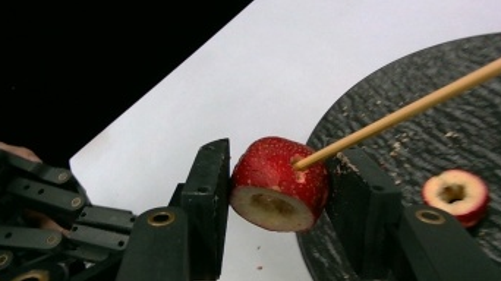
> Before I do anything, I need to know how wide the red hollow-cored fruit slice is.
0.026 m.
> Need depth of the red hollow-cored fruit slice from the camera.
0.081 m.
